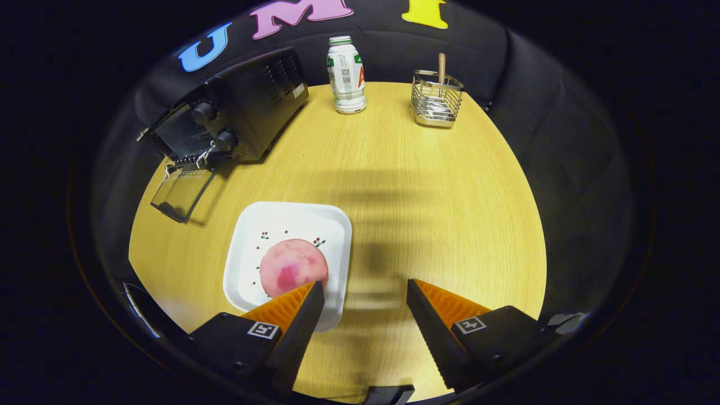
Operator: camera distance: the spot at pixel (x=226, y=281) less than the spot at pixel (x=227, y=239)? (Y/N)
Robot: Y
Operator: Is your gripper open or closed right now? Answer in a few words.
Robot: It is open.
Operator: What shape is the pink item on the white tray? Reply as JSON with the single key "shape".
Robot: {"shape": "round"}
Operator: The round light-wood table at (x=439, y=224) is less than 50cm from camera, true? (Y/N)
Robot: Y
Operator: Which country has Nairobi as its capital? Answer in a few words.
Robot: Kenya
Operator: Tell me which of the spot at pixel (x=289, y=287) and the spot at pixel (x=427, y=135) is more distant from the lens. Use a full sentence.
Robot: Of the two, the spot at pixel (x=289, y=287) and the spot at pixel (x=427, y=135), the farther is the spot at pixel (x=427, y=135).
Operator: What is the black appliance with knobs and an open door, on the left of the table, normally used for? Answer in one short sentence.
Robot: It is a toaster oven, normally used for toasting, baking or heating food.
